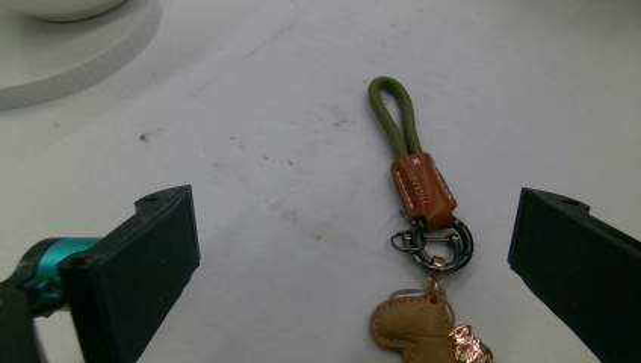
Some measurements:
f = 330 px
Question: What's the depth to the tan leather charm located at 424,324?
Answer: about 0.128 m

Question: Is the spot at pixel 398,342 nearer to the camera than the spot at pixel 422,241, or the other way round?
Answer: the spot at pixel 398,342

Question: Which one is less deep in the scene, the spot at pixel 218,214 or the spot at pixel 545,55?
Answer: the spot at pixel 218,214

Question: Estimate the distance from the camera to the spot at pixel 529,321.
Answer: about 0.137 m

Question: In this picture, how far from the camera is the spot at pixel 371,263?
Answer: about 0.151 m

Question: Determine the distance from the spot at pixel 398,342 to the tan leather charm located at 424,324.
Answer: about 0.012 m

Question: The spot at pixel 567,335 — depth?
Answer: about 0.135 m

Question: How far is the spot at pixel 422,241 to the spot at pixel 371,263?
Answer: about 0.026 m

